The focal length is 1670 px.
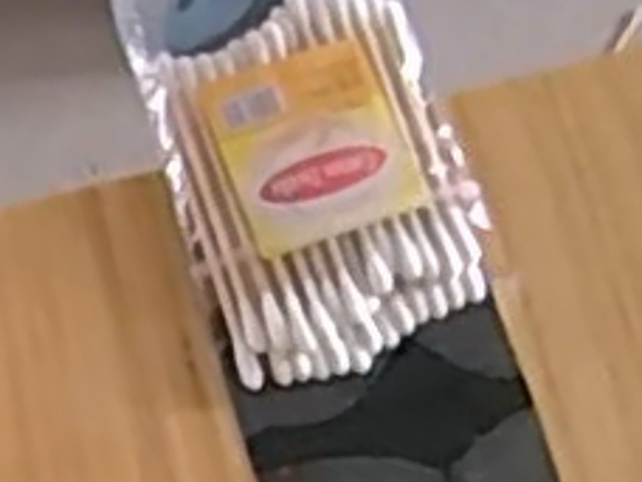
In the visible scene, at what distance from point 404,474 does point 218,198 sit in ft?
0.236

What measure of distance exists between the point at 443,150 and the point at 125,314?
8.0 centimetres

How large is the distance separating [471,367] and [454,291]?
0.017 metres

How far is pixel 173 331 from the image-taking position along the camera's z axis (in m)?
0.366

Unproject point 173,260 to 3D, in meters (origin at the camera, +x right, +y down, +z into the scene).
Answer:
(-0.033, 0.004, 0.370)

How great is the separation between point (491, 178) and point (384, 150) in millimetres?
28

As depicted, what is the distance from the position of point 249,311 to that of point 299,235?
0.020m

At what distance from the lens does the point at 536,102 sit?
393 millimetres

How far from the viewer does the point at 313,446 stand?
0.360 metres

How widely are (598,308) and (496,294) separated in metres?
0.022

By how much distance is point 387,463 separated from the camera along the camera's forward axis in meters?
0.361

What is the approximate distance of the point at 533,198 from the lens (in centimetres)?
38.5

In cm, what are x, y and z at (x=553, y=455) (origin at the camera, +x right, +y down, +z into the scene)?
(4.9, 4.6, 36.7)

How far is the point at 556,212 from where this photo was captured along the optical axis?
1.262 feet

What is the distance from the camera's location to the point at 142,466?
35.5 cm

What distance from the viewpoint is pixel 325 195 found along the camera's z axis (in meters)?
0.371

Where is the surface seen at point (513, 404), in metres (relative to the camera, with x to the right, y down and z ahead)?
(0.041, 0.035, 0.370)

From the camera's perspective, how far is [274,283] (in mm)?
366
